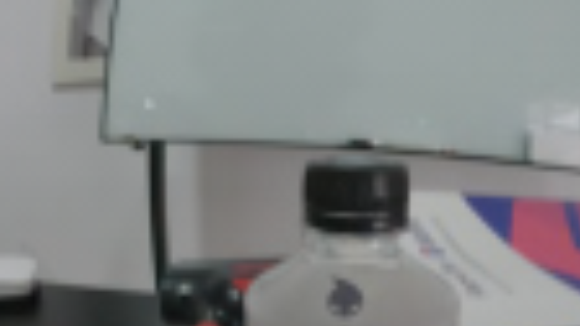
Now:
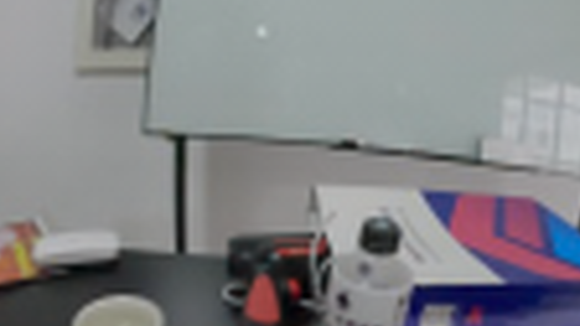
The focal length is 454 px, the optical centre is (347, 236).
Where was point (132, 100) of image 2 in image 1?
[112, 117]
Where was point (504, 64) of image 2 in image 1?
[549, 43]
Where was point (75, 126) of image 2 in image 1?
[52, 149]
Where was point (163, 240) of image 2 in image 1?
[153, 279]
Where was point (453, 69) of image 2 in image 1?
[487, 48]
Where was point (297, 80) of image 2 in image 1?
[290, 65]
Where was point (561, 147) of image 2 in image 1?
out of view
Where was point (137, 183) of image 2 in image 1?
[121, 213]
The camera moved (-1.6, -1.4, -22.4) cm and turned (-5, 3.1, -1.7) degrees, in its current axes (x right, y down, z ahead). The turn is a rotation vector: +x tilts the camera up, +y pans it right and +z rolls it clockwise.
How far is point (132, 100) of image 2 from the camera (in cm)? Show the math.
In image 1: (112, 117)
Lens distortion: too large to triangulate
Estimated depth ≈ 119.5 cm
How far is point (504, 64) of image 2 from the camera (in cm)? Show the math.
In image 1: (549, 43)
Lens distortion: too large to triangulate
Estimated depth ≈ 89.6 cm
